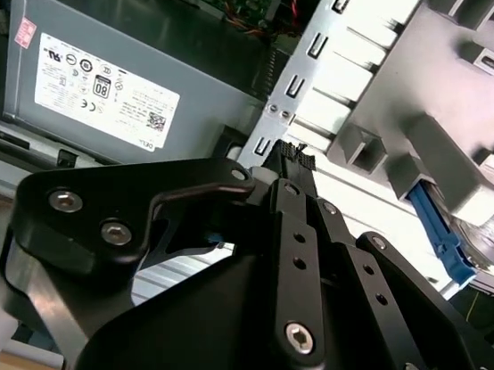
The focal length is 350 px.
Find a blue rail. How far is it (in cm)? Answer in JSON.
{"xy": [434, 226], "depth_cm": 30.7}
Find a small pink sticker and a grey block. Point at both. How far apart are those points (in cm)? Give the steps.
Small pink sticker: at (25, 32), depth ≈ 18.3 cm
Grey block: at (444, 161), depth ≈ 28.5 cm
Offset across the image ≈ 27.7 cm
Depth offset = 28.5 − 18.3 = 10.2 cm
Distance = √(offset across the image² + depth offset²) = √(27.7² + 10.2²) = 29.5 cm
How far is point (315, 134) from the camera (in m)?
0.37
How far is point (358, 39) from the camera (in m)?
0.32
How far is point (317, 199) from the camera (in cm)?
13.2
